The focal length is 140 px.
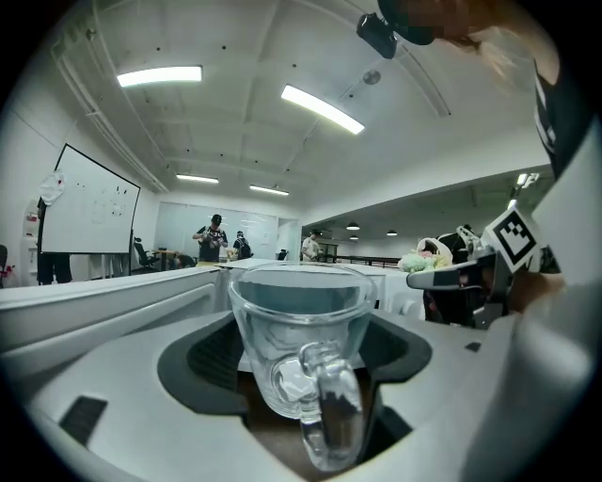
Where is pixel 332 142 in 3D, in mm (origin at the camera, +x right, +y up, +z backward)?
(820, 2464, -3123)

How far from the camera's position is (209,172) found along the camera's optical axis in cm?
429.8

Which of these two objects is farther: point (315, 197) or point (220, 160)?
point (315, 197)

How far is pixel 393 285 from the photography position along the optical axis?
0.250 meters

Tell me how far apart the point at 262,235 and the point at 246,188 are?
1.909 meters

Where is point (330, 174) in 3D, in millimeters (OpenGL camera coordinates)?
(1005, 2154, -4358)

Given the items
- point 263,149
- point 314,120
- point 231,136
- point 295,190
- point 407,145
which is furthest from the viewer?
point 295,190

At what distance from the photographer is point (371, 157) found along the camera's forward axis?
2906mm

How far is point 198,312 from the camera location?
0.569 ft

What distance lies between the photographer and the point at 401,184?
232.1cm

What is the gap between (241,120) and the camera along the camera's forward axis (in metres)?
2.572

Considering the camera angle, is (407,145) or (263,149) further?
(263,149)

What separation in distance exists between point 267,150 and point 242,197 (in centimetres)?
204.8

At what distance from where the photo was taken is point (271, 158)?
408.3 centimetres

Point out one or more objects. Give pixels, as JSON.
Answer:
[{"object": "cup", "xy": [297, 344]}]

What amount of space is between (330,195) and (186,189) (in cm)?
500.4

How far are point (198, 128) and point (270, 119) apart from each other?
1.902 m

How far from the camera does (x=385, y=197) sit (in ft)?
8.742
